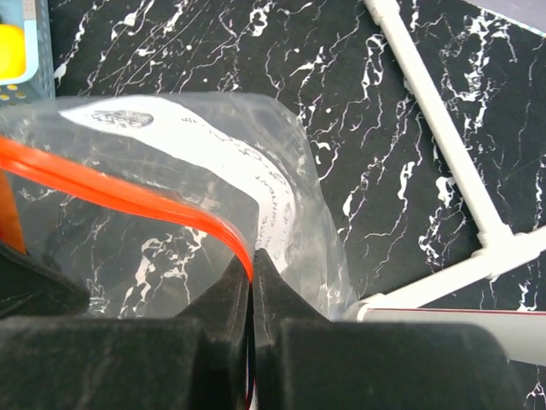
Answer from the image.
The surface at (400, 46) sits 48.3 centimetres from the camera.
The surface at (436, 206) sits 45.9 centimetres from the camera.
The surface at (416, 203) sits 45.5 centimetres from the camera.
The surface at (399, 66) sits 49.9 centimetres from the camera.
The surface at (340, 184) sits 44.4 centimetres from the camera.
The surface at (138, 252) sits 38.5 centimetres from the camera.
